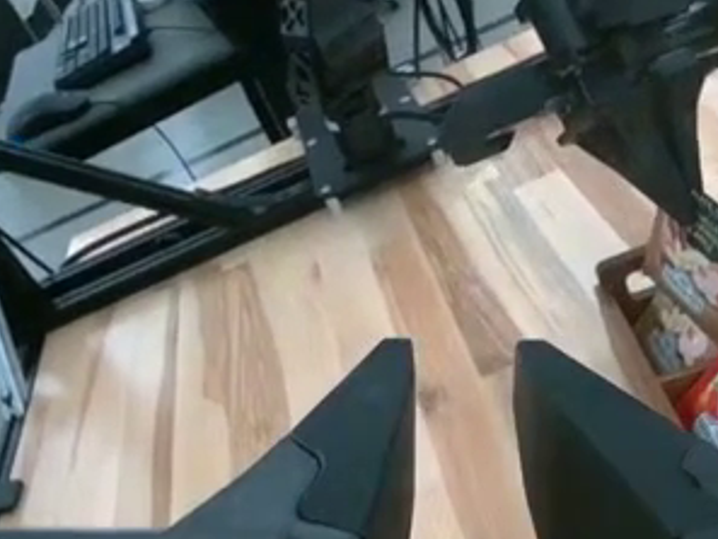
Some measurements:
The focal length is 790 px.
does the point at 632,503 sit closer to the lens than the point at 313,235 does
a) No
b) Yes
b)
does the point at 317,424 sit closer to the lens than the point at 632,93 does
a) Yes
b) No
a)
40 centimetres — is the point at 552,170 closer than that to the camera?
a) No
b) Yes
a)
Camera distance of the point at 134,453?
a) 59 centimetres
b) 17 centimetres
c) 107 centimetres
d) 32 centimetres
a)
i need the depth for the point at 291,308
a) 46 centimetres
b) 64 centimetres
b)
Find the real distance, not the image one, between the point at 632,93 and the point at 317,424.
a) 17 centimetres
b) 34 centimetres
b)
